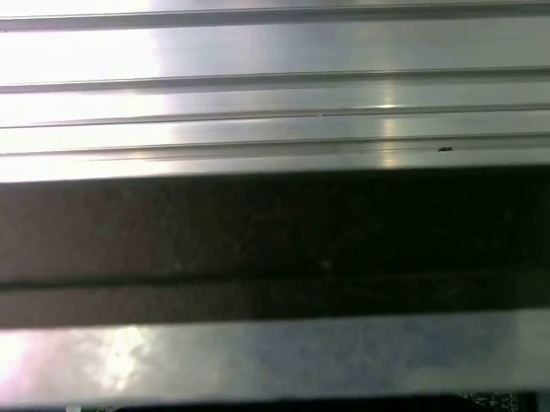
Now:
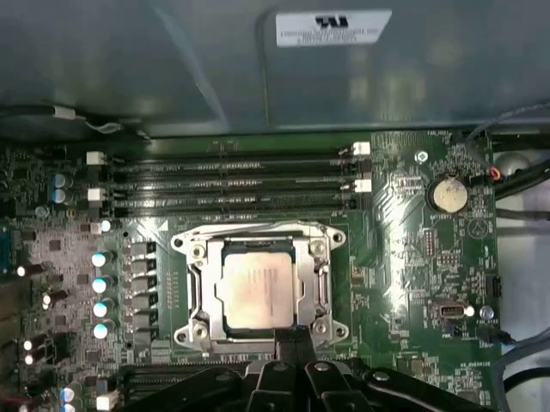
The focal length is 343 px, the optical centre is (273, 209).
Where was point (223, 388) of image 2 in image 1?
on the gripper
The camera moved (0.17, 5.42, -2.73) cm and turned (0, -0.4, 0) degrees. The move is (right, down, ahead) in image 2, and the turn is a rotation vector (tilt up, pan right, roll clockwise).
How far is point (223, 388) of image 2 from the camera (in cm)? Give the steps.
In image 1: it moves with the camera, so can't triangulate
Depth ≈ 9.9 cm
